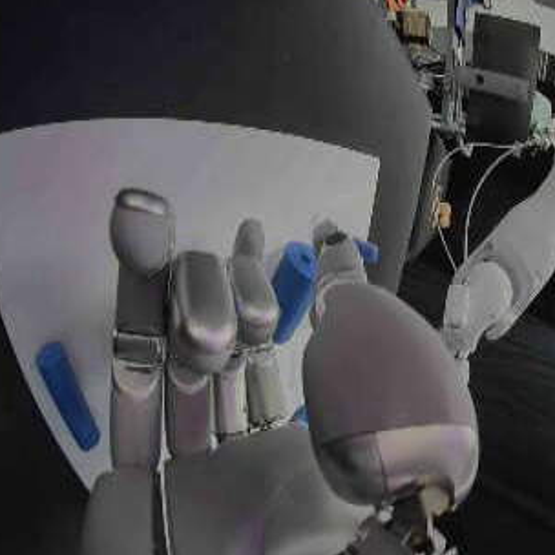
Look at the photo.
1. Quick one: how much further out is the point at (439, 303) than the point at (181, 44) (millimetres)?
roughly 2066 millimeters
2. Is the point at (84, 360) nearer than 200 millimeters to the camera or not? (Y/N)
Y
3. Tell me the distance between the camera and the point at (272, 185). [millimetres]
roughly 175 millimeters
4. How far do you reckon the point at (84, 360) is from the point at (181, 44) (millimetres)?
roughly 140 millimeters
